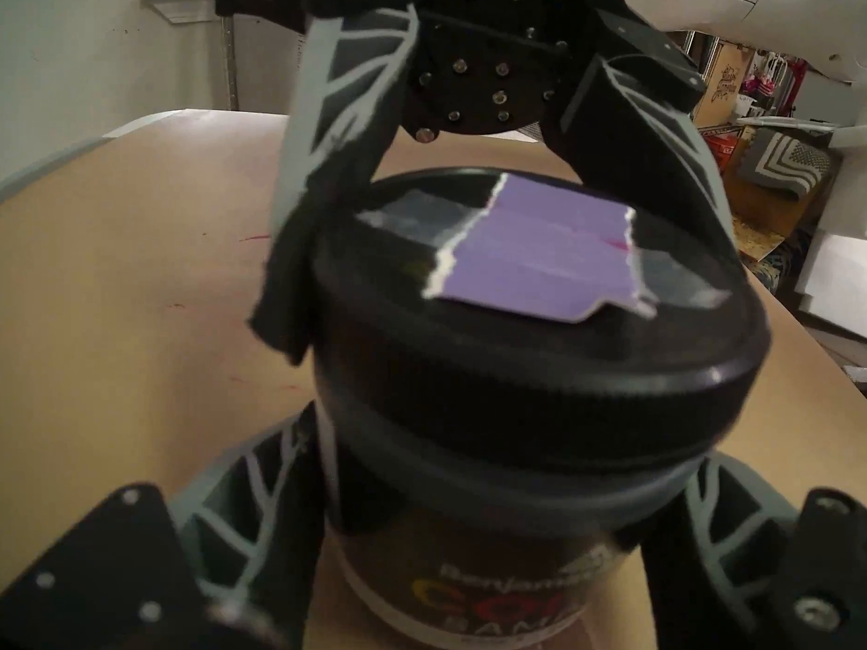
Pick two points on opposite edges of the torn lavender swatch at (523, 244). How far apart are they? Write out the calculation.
Physical size ≈ 3.0 cm
Opposite edges: (456, 233), (639, 265)
Size in the image = √((639 − 456)² + (265 − 233)²) = 186 px
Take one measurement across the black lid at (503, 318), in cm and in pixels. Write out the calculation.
Physical size ≈ 6.3 cm
Opposite edges: (312, 263), (748, 389)
Size in the image = √((748 − 312)² + (389 − 263)²) = 454 px
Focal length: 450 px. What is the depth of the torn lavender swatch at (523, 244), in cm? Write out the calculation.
Distance from the camera = focal length × physical size / size in the image = 450 × 3.0 / 186 = 7.3 cm
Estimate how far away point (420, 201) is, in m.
0.078
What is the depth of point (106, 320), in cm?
15.3
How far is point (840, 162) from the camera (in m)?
1.623
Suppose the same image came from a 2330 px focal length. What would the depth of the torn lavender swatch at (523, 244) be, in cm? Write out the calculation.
Distance from the camera = focal length × physical size / size in the image = 2330 × 3.0 / 186 = 37.6 cm
